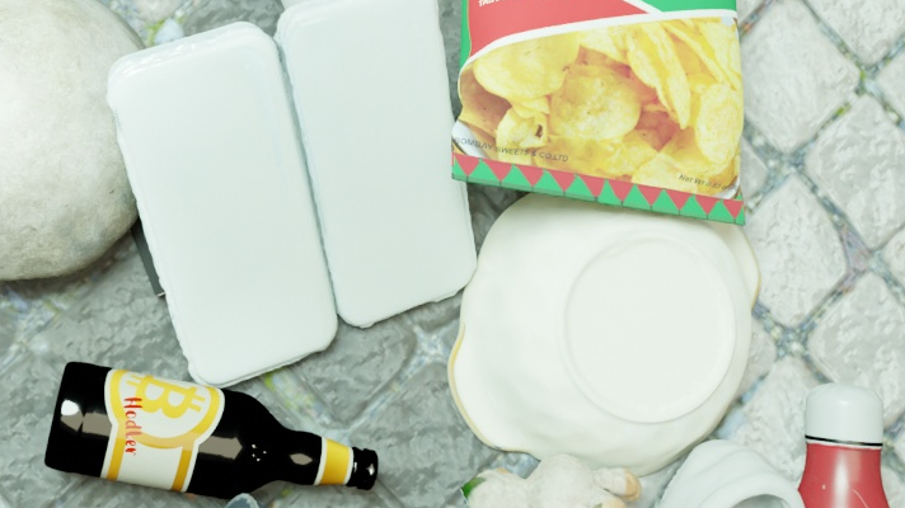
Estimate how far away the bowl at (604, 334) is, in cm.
69.5
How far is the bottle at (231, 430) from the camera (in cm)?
64.8
